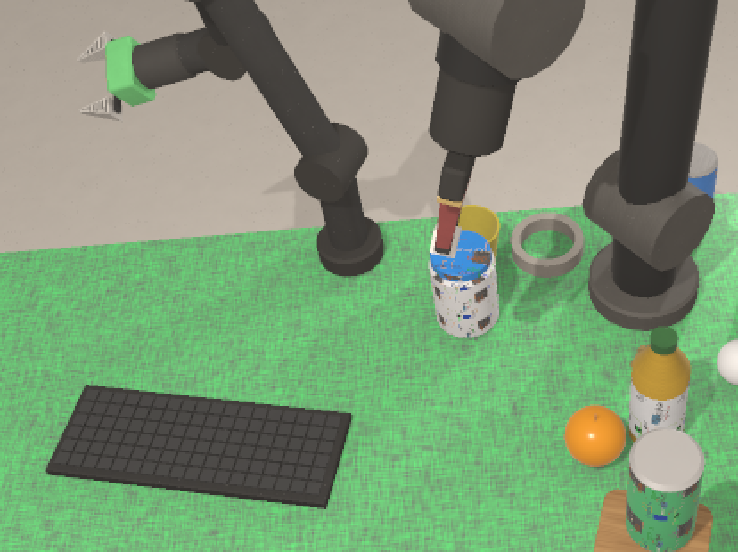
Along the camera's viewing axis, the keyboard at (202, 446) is 141 cm out.
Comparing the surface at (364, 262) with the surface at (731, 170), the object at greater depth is the surface at (731, 170).
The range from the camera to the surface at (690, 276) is 145 cm.
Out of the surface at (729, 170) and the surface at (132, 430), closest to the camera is the surface at (132, 430).
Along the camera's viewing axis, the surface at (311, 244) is 163 cm out.
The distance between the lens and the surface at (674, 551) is 105 cm.
